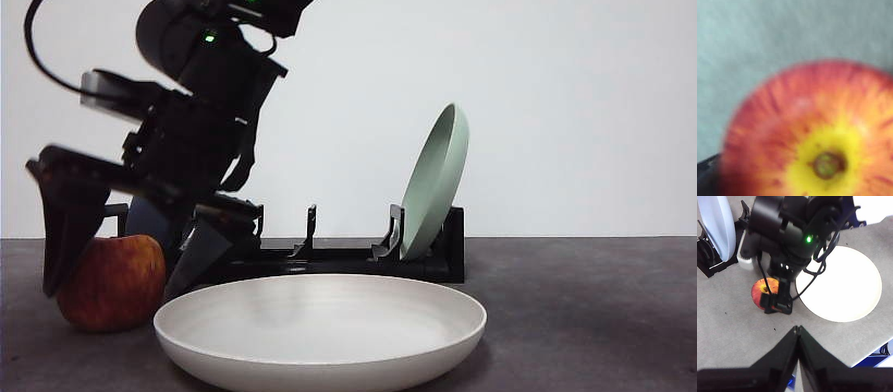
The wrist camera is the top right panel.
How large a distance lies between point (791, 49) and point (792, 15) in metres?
0.016

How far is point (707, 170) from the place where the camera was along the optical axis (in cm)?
11.8

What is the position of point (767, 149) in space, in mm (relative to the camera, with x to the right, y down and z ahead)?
(-7, 14, 97)

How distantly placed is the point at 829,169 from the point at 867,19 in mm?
87

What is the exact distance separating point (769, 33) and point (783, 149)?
0.091 m

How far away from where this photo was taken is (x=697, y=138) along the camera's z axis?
0.184 metres

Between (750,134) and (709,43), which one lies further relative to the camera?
(709,43)

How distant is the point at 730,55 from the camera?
0.595 ft

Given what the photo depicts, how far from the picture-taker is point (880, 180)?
0.280 feet

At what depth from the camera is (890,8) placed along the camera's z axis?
153mm

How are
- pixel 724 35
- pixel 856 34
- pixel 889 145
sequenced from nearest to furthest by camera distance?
pixel 889 145 → pixel 856 34 → pixel 724 35

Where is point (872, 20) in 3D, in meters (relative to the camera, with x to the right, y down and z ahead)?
(0.035, -0.035, 0.155)

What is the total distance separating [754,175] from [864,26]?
89 millimetres

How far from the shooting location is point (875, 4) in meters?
0.155

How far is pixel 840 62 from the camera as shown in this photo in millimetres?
101

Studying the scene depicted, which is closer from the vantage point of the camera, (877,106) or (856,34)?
(877,106)

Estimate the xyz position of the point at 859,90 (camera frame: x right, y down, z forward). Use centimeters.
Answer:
(1.7, -0.2, 9.4)

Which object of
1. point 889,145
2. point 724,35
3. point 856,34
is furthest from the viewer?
point 724,35

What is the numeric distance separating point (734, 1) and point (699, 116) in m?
0.060

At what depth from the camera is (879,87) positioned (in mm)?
94

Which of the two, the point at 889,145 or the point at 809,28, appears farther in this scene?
the point at 809,28

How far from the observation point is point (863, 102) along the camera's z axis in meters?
0.092
